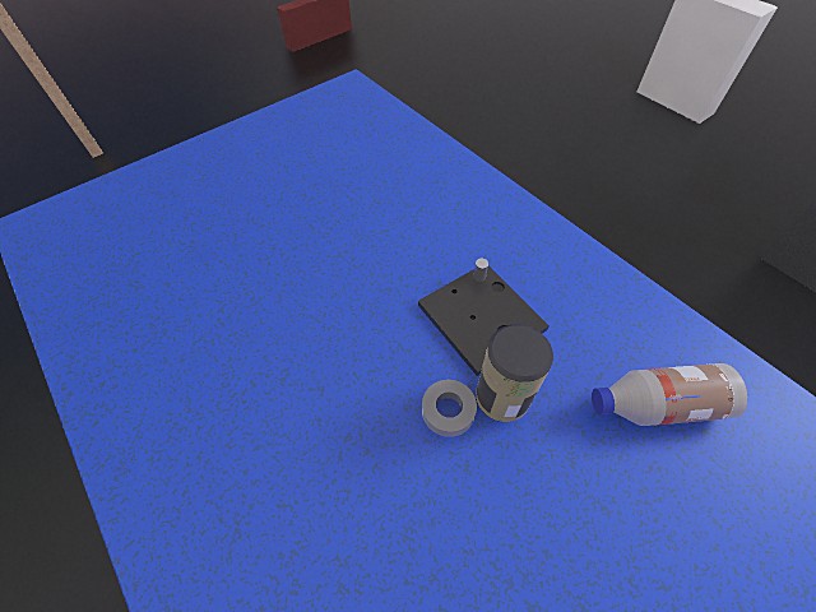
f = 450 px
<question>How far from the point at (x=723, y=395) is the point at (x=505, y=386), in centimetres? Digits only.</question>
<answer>24.6</answer>
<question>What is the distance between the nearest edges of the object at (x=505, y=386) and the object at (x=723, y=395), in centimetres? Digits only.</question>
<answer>6.8</answer>
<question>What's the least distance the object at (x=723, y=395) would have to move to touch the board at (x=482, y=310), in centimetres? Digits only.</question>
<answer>10.0</answer>
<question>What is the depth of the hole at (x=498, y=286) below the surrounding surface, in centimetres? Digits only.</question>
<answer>0.5</answer>
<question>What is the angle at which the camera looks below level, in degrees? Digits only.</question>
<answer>56</answer>
